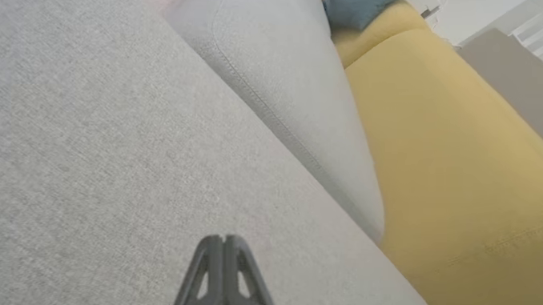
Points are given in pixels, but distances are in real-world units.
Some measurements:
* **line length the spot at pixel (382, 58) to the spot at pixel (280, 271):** 1.40 m
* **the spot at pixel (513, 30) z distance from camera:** 1.85 m
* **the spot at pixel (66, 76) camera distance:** 0.23 m
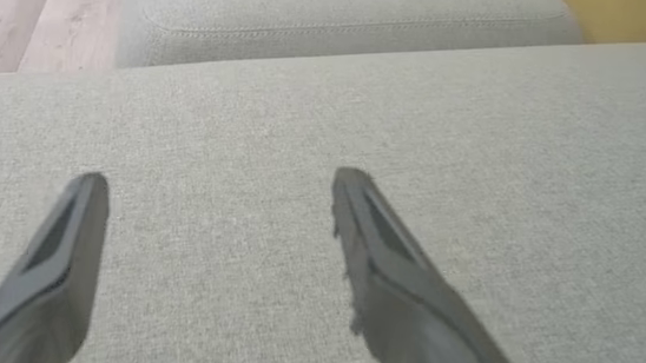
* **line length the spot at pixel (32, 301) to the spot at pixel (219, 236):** 0.21 m
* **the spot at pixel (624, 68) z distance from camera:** 0.49 m
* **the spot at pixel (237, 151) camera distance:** 0.34 m
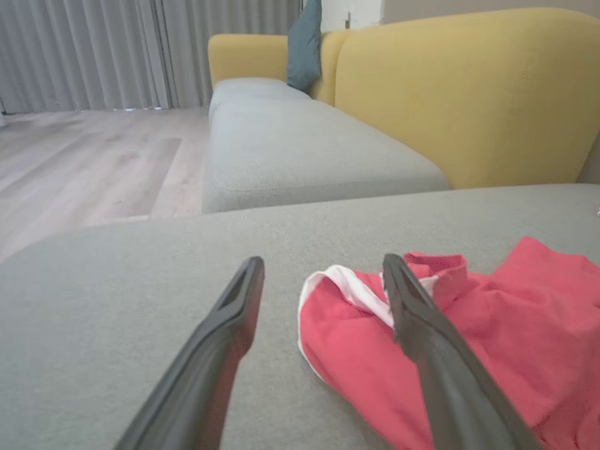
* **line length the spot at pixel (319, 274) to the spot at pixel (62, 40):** 3.95 m
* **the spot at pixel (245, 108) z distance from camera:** 1.22 m
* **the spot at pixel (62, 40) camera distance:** 2.97 m
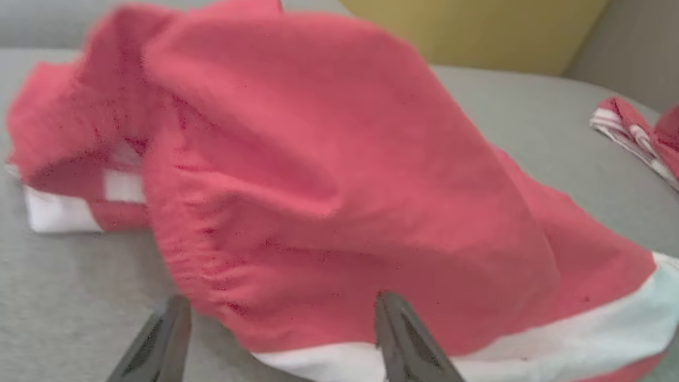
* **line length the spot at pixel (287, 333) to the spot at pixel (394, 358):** 0.07 m
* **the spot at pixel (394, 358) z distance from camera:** 0.09 m
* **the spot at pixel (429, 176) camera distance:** 0.17 m
